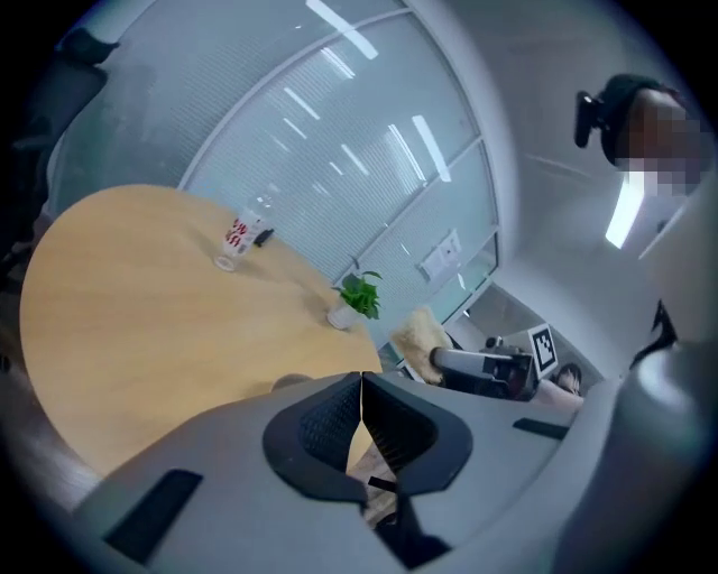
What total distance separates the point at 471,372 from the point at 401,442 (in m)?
0.148

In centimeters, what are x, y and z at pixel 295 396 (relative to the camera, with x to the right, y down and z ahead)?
(-3.0, 5.2, 7.0)

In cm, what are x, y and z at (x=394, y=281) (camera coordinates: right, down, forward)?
(28.7, -4.8, 138.5)

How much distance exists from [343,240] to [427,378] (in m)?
0.985

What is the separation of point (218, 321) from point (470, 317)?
4.354m

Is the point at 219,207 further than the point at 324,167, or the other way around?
the point at 324,167

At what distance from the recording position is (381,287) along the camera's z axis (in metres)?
1.373

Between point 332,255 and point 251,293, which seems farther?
point 332,255

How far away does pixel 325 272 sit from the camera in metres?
1.128

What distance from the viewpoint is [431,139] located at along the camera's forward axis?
2.880ft

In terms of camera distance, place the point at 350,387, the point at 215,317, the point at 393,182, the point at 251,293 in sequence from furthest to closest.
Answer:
the point at 393,182 > the point at 251,293 > the point at 215,317 > the point at 350,387

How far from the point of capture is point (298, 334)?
0.398 metres

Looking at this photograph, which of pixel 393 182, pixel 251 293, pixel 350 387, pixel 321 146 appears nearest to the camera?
pixel 350 387

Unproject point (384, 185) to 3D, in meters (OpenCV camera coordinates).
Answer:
(0.154, -0.645, 0.965)

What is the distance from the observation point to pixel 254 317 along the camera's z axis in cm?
32.8

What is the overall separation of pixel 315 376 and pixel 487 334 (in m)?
4.125

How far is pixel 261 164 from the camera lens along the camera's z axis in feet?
2.210

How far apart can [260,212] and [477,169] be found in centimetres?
164.9

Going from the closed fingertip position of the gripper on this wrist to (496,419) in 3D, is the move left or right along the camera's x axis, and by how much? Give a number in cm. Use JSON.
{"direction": "right", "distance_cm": 3.9}

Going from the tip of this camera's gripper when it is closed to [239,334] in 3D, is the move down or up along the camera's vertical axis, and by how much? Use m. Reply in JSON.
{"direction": "down", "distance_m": 0.034}

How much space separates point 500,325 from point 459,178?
3.202 metres

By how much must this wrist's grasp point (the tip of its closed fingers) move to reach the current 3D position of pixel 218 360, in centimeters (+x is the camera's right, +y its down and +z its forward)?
(-22.5, 5.8, 9.3)

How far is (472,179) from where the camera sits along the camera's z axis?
1123 mm

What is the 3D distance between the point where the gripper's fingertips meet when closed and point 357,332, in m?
0.558

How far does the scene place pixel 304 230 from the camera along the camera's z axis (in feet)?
3.055

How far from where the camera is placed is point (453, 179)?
108.0 centimetres

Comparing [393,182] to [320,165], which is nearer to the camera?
[320,165]
